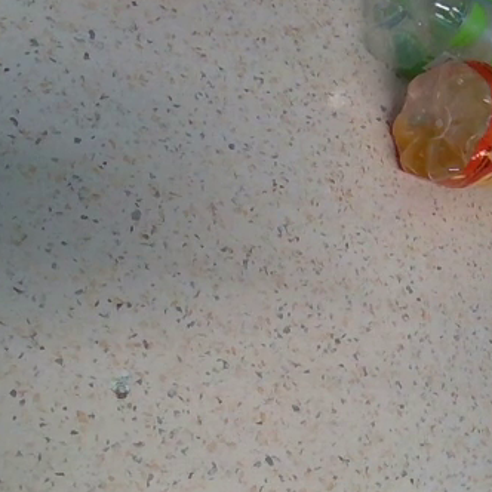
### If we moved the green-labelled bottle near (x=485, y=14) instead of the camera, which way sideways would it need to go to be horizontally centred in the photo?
left

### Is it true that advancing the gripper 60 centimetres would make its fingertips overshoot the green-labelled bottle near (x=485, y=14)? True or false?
True

